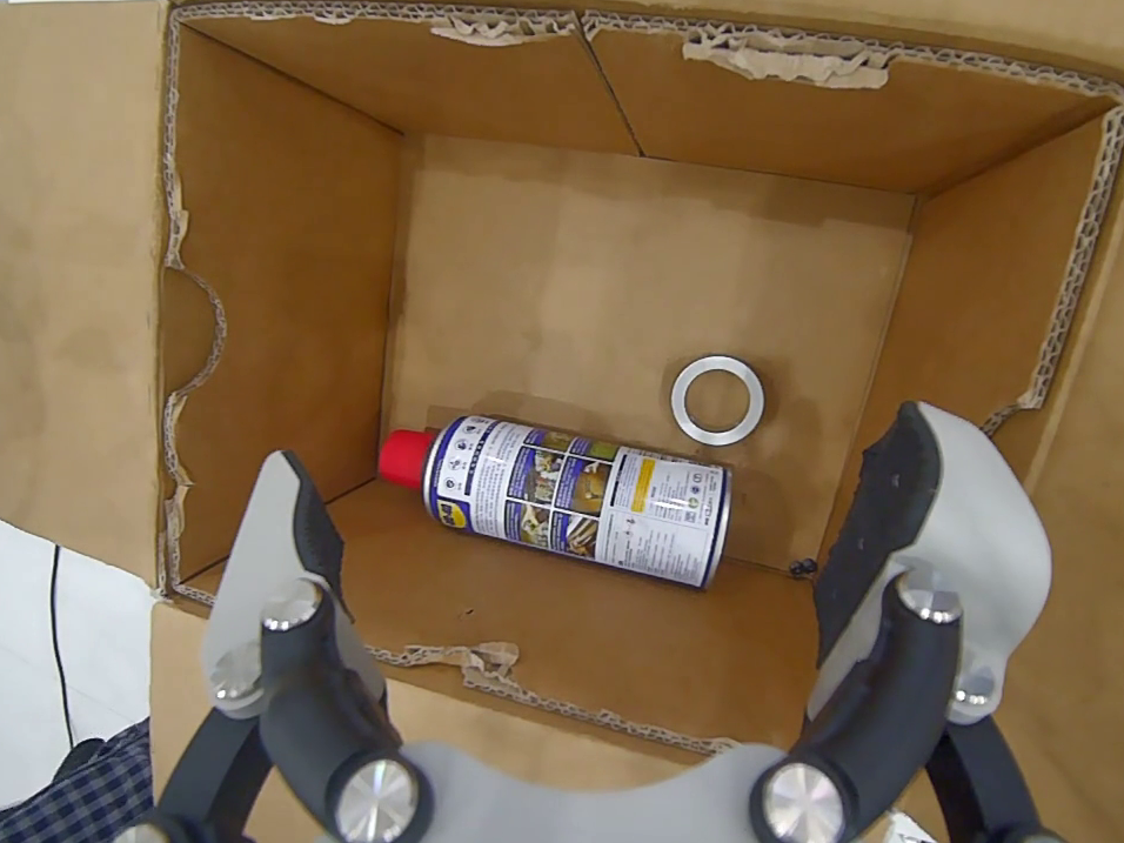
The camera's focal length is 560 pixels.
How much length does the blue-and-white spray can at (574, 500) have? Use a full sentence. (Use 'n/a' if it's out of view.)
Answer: At full length, the blue-and-white spray can at (574, 500) measures close to 190 mm.
